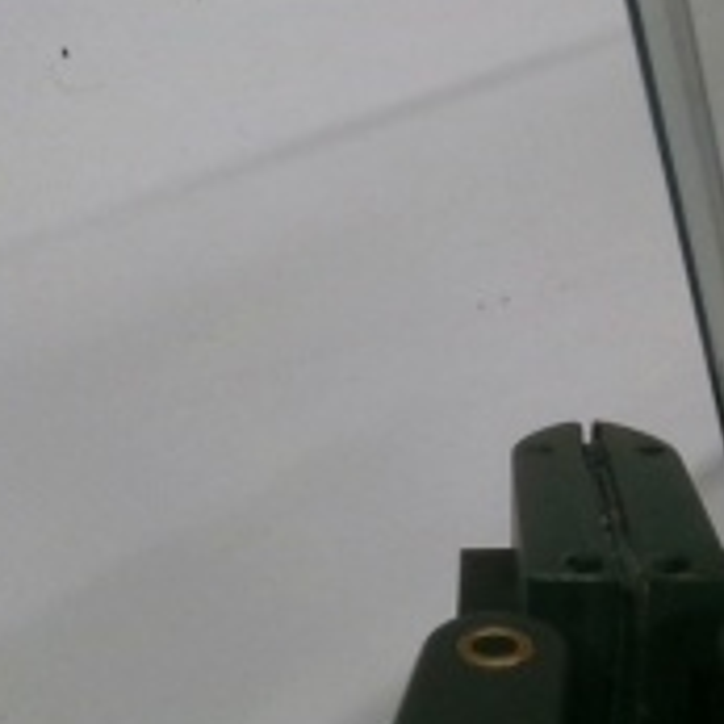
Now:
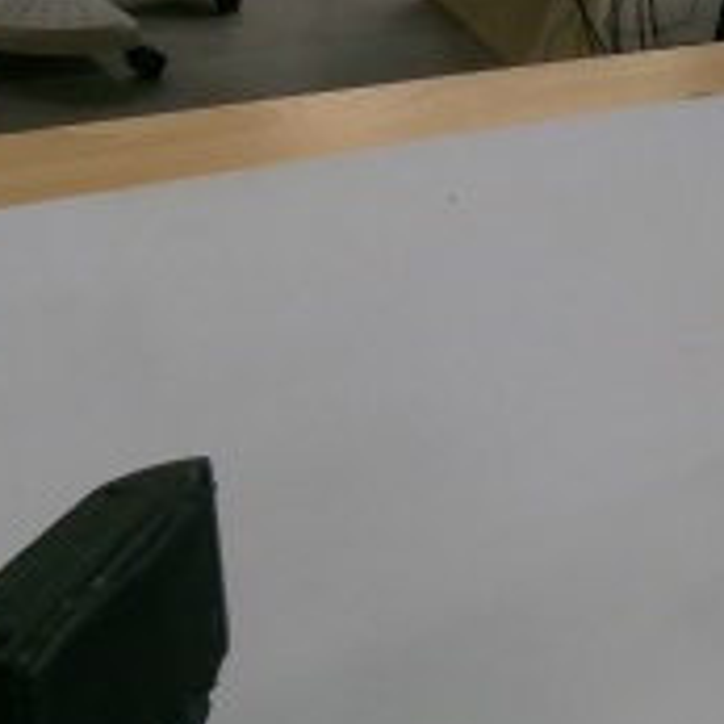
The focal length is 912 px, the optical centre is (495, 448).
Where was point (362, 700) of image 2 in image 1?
out of view
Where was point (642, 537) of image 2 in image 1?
out of view
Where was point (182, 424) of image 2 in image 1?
out of view
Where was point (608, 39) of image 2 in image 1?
out of view
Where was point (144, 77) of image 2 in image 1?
out of view
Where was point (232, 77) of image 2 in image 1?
out of view
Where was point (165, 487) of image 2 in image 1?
on the gripper
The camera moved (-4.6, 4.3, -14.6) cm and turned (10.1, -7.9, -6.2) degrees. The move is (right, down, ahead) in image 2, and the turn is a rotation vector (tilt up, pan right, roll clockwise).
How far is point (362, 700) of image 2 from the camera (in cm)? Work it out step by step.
Match in image 1: out of view, so can't triangulate
Depth by eye ≈ 23.4 cm
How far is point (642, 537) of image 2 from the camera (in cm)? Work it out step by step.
Match in image 1: out of view, so can't triangulate
Depth by eye ≈ 28.3 cm
